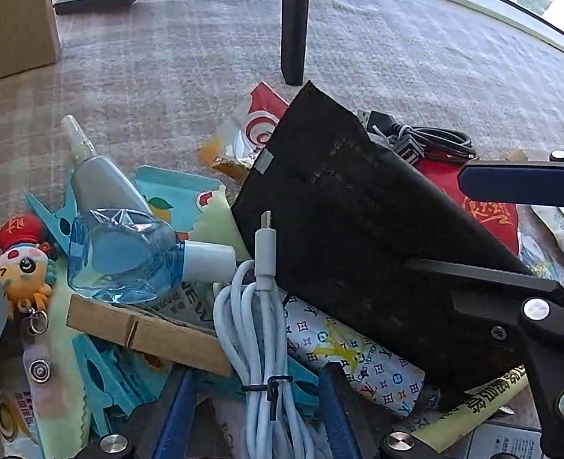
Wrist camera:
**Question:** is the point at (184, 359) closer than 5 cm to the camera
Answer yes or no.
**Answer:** no

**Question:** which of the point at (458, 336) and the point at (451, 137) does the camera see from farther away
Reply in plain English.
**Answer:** Comparing the point at (458, 336) with the point at (451, 137), the object at greater depth is the point at (451, 137).

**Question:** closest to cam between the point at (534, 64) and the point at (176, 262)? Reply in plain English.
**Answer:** Between the point at (534, 64) and the point at (176, 262), the one more in the foreground is the point at (176, 262).

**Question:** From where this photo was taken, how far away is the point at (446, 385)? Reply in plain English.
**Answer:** The distance between the lens and the point at (446, 385) is 14.6 cm.

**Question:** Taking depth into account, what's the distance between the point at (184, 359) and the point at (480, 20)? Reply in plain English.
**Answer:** Going straight from the point at (184, 359) to the point at (480, 20) covers 52.4 cm.

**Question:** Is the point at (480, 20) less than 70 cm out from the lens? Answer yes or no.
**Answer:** yes

